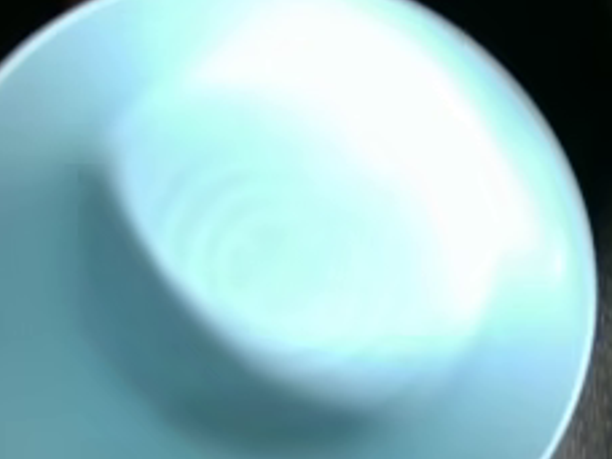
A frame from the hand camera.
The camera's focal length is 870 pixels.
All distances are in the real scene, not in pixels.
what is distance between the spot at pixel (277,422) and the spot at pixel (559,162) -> Approx. 9.1 centimeters.
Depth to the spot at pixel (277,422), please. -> Approx. 20.0 centimeters.
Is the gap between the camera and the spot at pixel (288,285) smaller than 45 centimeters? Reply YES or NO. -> YES.
